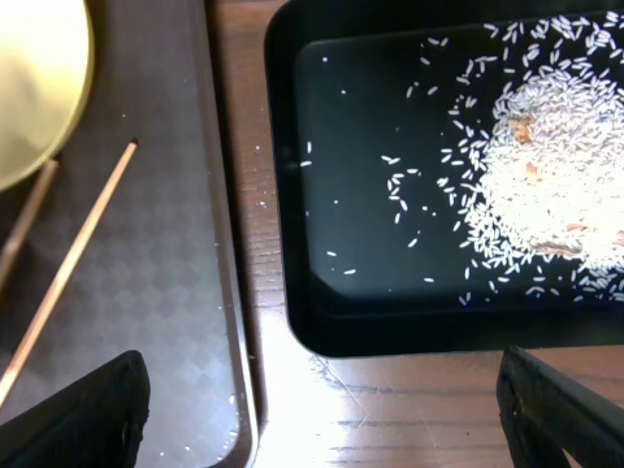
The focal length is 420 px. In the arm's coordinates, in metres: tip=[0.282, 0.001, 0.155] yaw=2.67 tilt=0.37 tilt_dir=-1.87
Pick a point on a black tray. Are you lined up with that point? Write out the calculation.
Black tray: at (372, 312)
Where the gripper would land: (333, 270)
Error right in the image ≈ 0.024 m
Error up in the image ≈ -0.026 m
Image right, in the arm's axes = (cos(yaw), sin(yaw)) = (cos(2.67), sin(2.67)) = (-0.891, 0.454)
Image up, in the arm's axes = (-sin(yaw), cos(yaw)) = (-0.454, -0.891)
Move = error right * image right + error up * image up = 0.024 * (-0.891, 0.454) + (-0.026) * (-0.454, -0.891) = (-0.010, 0.034) m
Target = tip + move = (0.282, 0.001) + (-0.010, 0.034) = (0.272, 0.035) m
Distance to move = sqrt((-0.010)^2 + 0.034^2) = 0.035 m
Lined up (within 0.02 m)? 0.035 >= 0.02, so no
